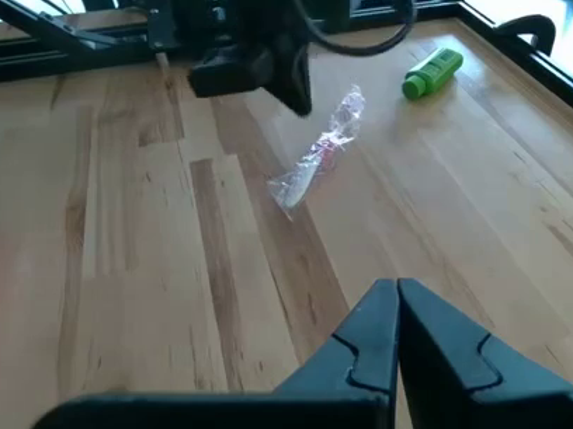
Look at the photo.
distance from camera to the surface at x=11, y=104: 541 millimetres
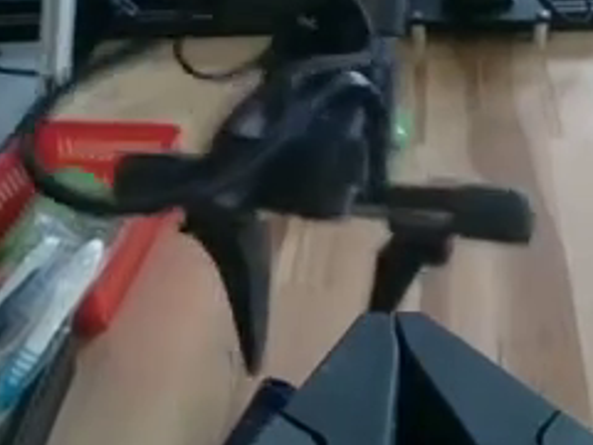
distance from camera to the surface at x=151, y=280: 503 millimetres
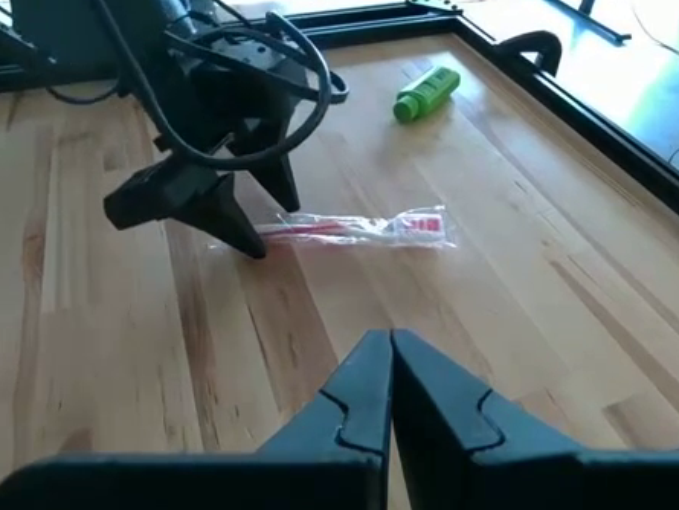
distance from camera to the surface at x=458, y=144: 481 millimetres
